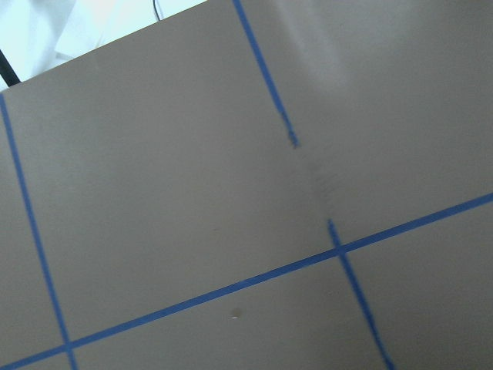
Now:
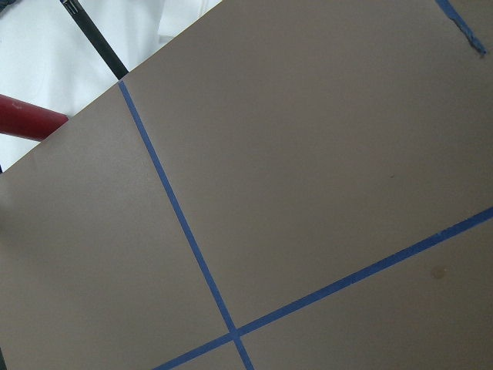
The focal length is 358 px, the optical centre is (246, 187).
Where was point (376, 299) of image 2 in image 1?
[186, 329]
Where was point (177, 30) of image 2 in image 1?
[73, 53]
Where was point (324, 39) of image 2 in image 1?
[184, 102]
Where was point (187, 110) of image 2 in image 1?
[58, 137]
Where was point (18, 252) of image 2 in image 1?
out of view
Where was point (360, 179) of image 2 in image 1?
[192, 227]
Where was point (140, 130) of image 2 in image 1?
[12, 146]
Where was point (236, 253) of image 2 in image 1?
[80, 275]
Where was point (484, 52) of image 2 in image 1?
[296, 144]
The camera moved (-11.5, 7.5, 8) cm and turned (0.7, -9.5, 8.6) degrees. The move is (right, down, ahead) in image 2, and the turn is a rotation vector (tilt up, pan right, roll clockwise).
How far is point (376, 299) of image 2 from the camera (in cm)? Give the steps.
In image 1: (186, 329)
Lens distortion: small
Corrected for the turn = (186, 329) rotated by (-0.7, 9.5, -8.6) degrees = (268, 336)
Disparity in x = 268 - 376 = -108 px
Pixels from centre = 268 - 246 = 22 px
Depth = (focal length * move right - pixels from centre * move ahead) / disparity = (358 * (-11.5) - 22 * 8) / (-108) = (-4117 - 176) / (-108) = -4293 / (-108) = 39.8 cm
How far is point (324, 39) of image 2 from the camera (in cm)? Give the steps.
In image 1: (184, 102)
Lens distortion: small
Corrected for the turn = (184, 102) rotated by (-0.7, 9.5, -8.6) degrees = (232, 114)
Disparity in x = 232 - 324 = -92 px
Pixels from centre = 232 - 246 = -14 px
Depth = (focal length * move right - pixels from centre * move ahead) / disparity = (358 * (-11.5) - (-14) * 8) / (-92) = (-4117 - (-112)) / (-92) = -4005 / (-92) = 43.5 cm
